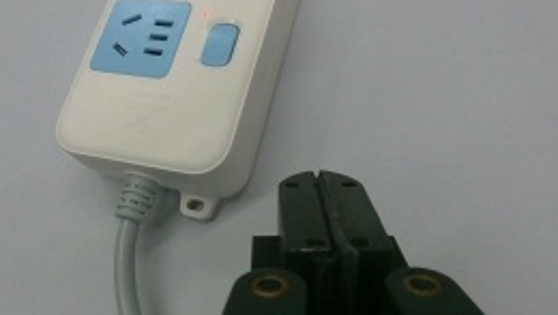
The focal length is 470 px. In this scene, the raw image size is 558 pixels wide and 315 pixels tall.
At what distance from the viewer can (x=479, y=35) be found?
0.185m

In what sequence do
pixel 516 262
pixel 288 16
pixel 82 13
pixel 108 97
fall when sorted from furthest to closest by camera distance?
pixel 82 13
pixel 288 16
pixel 108 97
pixel 516 262

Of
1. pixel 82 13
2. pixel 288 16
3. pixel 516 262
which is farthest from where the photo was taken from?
pixel 82 13

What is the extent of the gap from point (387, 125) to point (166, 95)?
8.3cm

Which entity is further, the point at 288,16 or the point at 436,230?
the point at 288,16

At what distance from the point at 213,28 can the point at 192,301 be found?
100 millimetres

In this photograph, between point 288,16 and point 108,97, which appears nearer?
point 108,97

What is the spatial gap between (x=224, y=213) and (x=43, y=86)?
0.372 ft

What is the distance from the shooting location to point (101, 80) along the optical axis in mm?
176

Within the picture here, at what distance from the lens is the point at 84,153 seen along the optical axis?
0.166 meters

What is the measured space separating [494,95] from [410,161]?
0.134ft

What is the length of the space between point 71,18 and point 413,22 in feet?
0.536

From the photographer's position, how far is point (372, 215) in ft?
0.300

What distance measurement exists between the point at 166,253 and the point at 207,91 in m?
0.063

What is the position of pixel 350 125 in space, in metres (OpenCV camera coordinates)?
(0.028, -0.012, 0.181)

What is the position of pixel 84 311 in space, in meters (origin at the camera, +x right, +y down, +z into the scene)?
(-0.073, 0.058, 0.173)

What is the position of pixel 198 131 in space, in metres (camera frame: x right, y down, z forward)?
(-0.027, -0.009, 0.160)

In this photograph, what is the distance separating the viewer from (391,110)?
180mm

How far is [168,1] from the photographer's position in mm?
184

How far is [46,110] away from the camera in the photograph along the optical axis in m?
0.214

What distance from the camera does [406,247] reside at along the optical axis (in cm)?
15.9

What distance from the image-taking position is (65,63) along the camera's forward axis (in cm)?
22.3

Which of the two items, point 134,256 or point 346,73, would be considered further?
point 346,73
